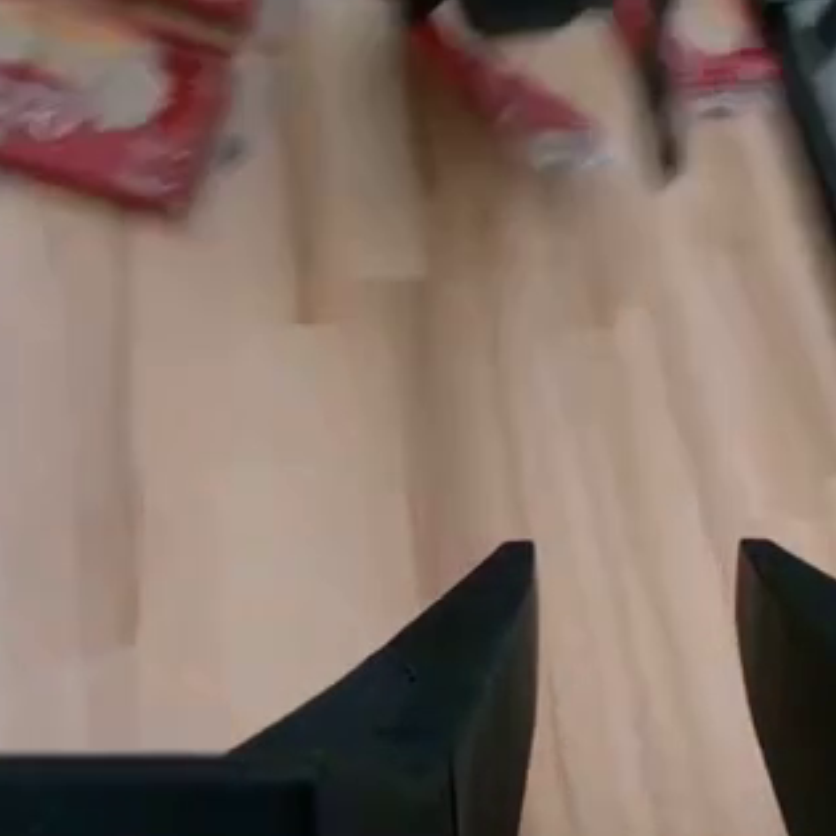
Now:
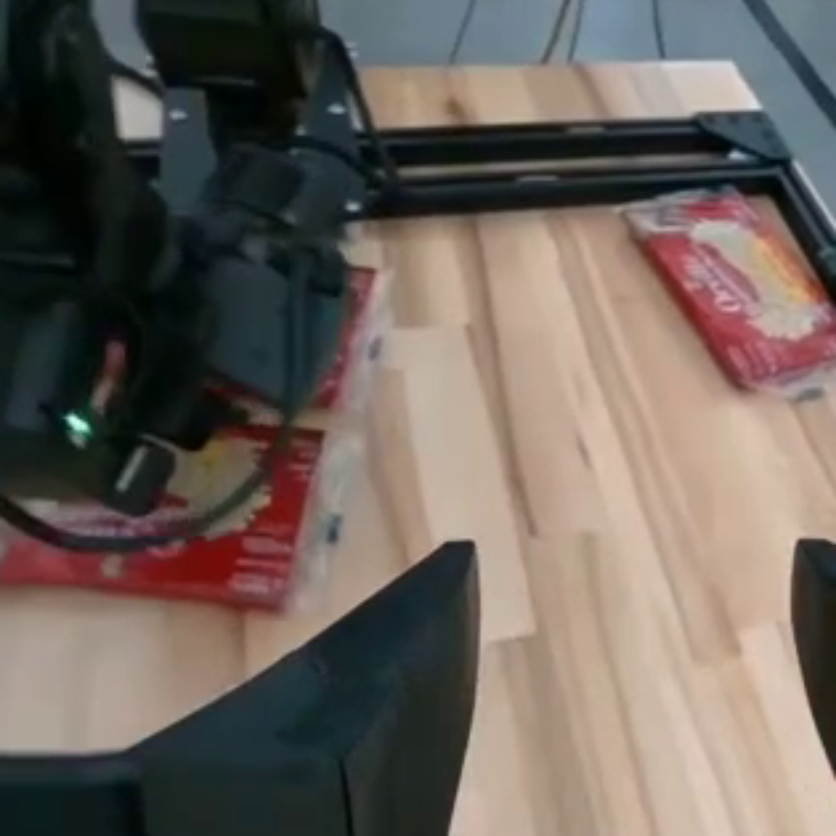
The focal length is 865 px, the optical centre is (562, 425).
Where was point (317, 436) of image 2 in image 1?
[222, 56]
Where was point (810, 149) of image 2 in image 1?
out of view
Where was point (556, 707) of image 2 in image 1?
[435, 343]
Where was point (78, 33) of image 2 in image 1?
moved
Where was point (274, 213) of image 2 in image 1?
moved
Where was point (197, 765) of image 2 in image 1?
on the gripper
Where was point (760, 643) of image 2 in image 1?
[633, 320]
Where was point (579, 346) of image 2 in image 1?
hidden
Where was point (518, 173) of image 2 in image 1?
out of view
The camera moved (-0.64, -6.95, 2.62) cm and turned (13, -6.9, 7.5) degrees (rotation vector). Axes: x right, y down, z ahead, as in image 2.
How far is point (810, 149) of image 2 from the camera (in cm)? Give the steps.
Match in image 1: out of view, so can't triangulate
Estimated depth ≈ 231.5 cm
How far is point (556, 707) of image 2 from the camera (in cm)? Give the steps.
Match in image 1: (435, 343)
Lens distortion: small
Corrected for the turn = (435, 343) rotated by (-13, 6.9, -7.5) degrees = (543, 550)
Parallax in y = 550 - 707 = -157 px
Pixels from centre = 550 - 425 = 125 px
Depth = (focal length * move down - pixels from centre * move ahead) / parallax = (865 * (-6.95) - 125 * 2.62) / (-157) = (-6011.75 - 327.5) / (-157) = -6339.25 / (-157) = 40.4 cm
